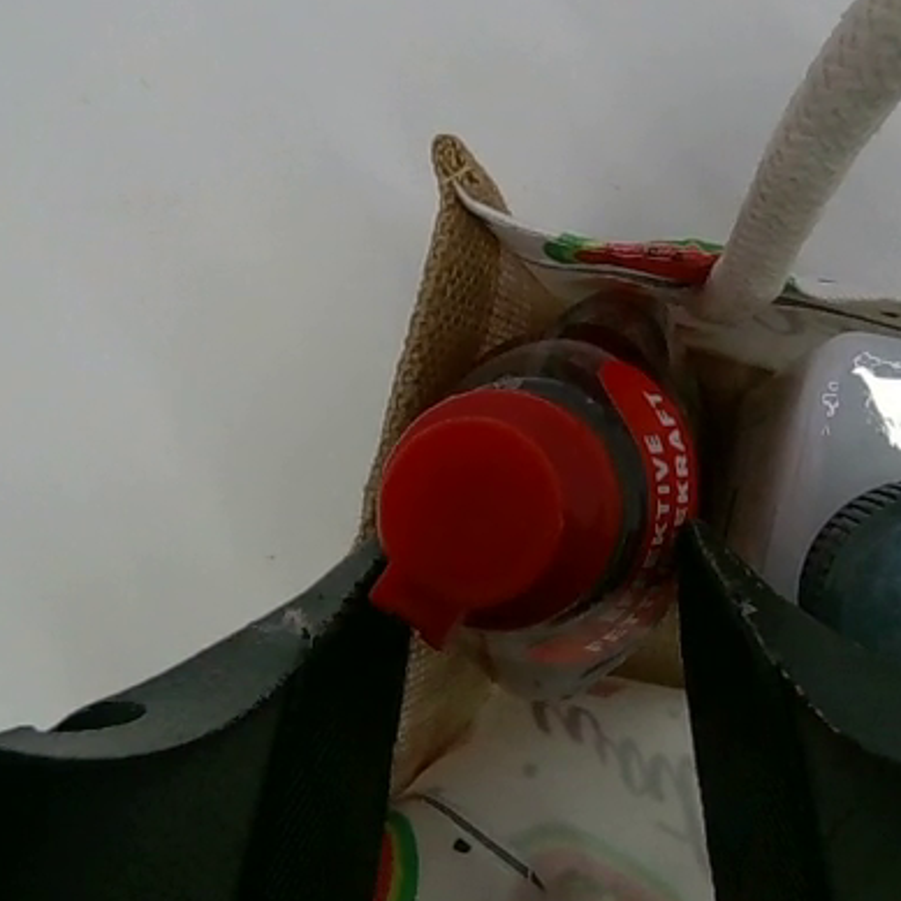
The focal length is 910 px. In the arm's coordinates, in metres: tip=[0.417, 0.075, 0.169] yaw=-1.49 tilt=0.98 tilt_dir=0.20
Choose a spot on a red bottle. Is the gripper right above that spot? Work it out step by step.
Red bottle: at (538, 489)
Where the gripper would land: (544, 538)
Offset right in the picture ≈ 0.008 m
Offset up in the picture ≈ 0.007 m
Picture right, in the arm's axes = (cos(yaw), sin(yaw)) = (cos(-1.49), sin(-1.49)) = (0.081, -0.997)
Picture up, in the arm's axes = (-sin(yaw), cos(yaw)) = (0.997, 0.081)
Move = offset right · picture right + offset up · picture up = 0.008 · (0.081, -0.997) + 0.007 · (0.997, 0.081) = (0.008, -0.007) m
New position = tip + move = (0.417, 0.075) + (0.008, -0.007) = (0.425, 0.068) m
Length of the move = √(0.008² + (-0.007)²) = 0.011 m
Lined up (within 0.02 m)? 0.011 < 0.02, so yes
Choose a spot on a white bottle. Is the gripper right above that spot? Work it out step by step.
White bottle: at (883, 408)
Where the gripper would land: (544, 538)
Offset right in the picture ≈ 0.052 m
Offset up in the picture ≈ 0.020 m
Picture right, in the arm's axes = (cos(yaw), sin(yaw)) = (cos(-1.49), sin(-1.49)) = (0.081, -0.997)
Picture up, in the arm's axes = (-sin(yaw), cos(yaw)) = (0.997, 0.081)
Move = offset right · picture right + offset up · picture up = 0.052 · (0.081, -0.997) + 0.020 · (0.997, 0.081) = (0.024, -0.050) m
New position = tip + move = (0.417, 0.075) + (0.024, -0.050) = (0.441, 0.025) m
Length of the move = √(0.024² + (-0.050)²) = 0.055 m
Lined up (within 0.02 m)? 0.055 ≥ 0.02, so no
